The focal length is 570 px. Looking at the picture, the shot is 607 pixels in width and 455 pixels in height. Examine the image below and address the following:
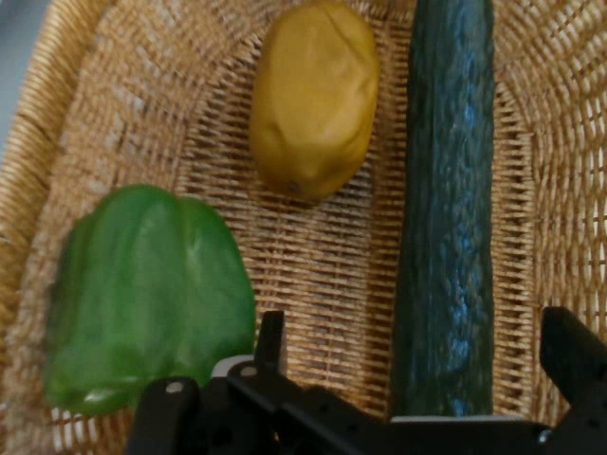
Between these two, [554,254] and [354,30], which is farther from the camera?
[554,254]

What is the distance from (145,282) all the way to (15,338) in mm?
57

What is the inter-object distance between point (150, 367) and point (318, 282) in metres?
0.104

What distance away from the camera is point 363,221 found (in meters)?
0.276

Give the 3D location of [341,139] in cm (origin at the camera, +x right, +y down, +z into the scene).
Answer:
(1.5, -3.5, 22.9)

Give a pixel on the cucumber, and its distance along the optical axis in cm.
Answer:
[449, 209], 22.7 cm

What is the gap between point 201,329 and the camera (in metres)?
0.192

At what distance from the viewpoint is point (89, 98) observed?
0.249 m

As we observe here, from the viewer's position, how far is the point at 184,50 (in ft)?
0.954

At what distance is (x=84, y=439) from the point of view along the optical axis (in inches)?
8.90

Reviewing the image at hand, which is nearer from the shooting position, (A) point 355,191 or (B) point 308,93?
(B) point 308,93

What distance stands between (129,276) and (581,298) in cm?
19.3

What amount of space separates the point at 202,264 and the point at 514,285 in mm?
147

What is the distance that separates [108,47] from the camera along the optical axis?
25.7 cm

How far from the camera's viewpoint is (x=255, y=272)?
26.8cm

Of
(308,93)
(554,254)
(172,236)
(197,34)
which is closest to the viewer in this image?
(172,236)

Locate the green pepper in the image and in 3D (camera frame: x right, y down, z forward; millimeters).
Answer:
(152, 293), at (-50, 22, 190)

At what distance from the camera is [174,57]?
28.8 centimetres

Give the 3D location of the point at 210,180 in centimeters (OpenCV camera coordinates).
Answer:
(-4.6, -2.3, 28.0)
